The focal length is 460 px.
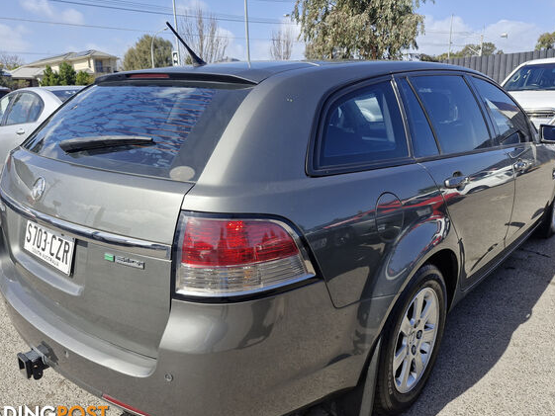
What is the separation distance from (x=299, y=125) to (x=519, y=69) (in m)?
8.54

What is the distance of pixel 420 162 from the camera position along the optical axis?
2280mm

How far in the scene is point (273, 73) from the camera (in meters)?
1.91

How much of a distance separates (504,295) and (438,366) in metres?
1.24

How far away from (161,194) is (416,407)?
1.71 m

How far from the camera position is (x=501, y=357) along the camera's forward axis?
2.76 meters

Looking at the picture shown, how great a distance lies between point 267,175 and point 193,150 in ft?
0.93

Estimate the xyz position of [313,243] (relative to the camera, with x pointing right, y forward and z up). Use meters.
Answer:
(0.12, 1.62, -0.12)

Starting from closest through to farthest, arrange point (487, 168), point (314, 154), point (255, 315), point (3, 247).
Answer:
point (255, 315)
point (314, 154)
point (3, 247)
point (487, 168)

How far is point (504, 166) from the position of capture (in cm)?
306

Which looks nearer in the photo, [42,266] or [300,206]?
[300,206]

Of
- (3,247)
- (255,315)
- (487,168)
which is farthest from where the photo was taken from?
(487,168)

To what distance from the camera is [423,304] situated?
233cm

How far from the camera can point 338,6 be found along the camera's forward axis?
16.5 m

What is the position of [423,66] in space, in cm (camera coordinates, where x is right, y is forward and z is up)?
(85, 270, 82)

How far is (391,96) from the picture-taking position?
2.31 meters

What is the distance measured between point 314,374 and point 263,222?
2.08 ft

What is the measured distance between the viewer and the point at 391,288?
193 centimetres

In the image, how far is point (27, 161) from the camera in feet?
7.12

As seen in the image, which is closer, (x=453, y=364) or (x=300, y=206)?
(x=300, y=206)

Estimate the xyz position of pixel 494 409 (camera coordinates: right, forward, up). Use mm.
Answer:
(1080, 2313, -1007)

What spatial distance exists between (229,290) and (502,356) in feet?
6.77

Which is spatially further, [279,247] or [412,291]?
[412,291]
